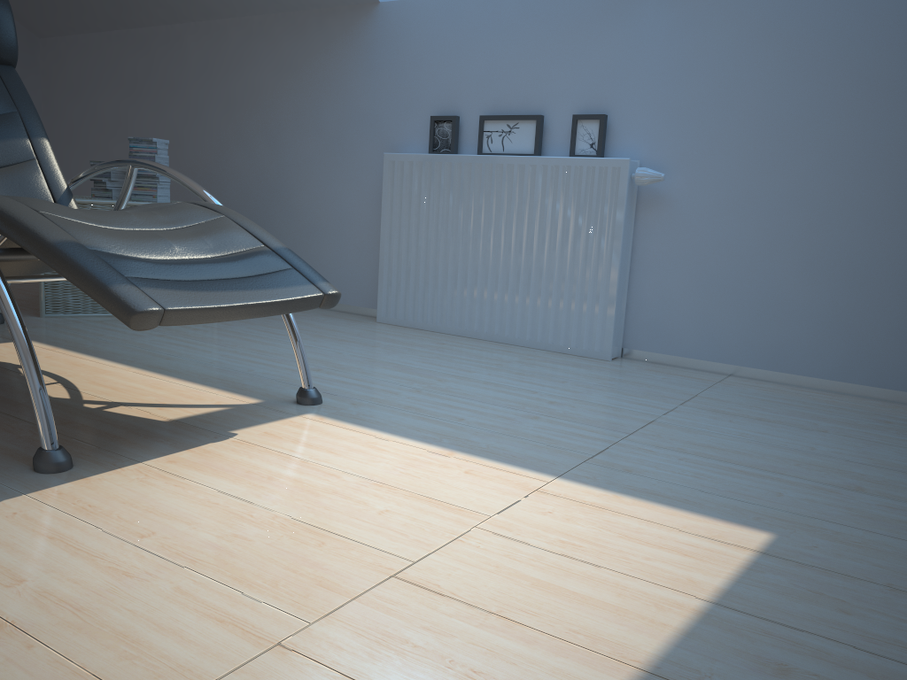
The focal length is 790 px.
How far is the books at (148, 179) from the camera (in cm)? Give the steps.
Edges: (148, 137), (150, 202)
True size ≈ 30.4 cm
Size in the image = sqrt((150 - 148)^2 + (202 - 137)^2) = 65 px
Distance from the camera = focal length * true size / size in the image = 790 * 30.4 / 65 = 369.5 cm
